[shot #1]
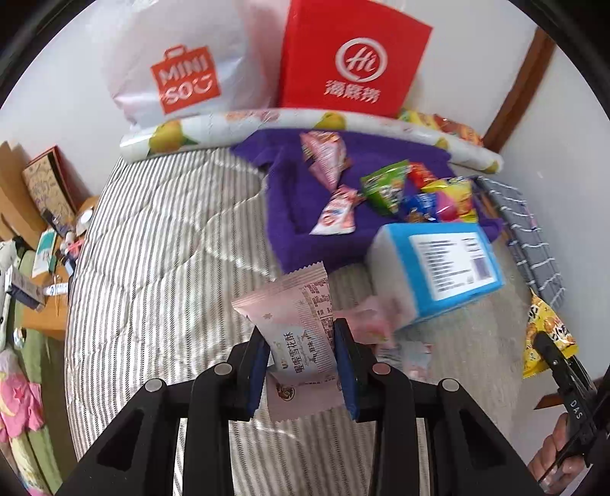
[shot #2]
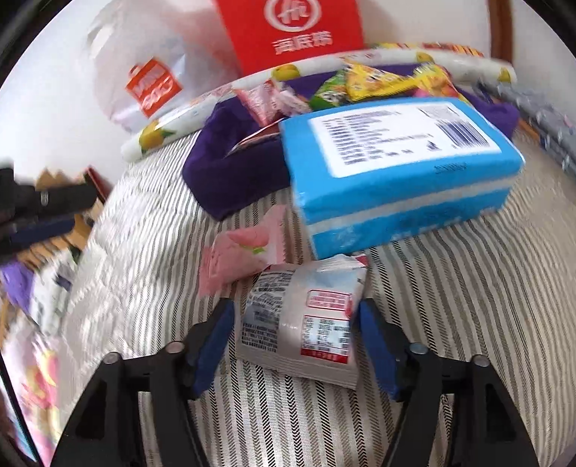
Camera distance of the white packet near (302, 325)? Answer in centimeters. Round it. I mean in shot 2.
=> 10
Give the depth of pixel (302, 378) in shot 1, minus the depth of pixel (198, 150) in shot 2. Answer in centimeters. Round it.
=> -11
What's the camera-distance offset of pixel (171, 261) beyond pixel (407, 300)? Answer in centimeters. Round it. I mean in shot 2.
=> 7
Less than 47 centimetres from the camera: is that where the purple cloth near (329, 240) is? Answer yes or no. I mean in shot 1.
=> yes
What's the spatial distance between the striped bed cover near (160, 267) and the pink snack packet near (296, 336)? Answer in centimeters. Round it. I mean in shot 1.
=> 18
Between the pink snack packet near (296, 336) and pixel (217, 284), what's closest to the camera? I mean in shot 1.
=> pink snack packet near (296, 336)
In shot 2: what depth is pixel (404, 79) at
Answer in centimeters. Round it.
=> 17
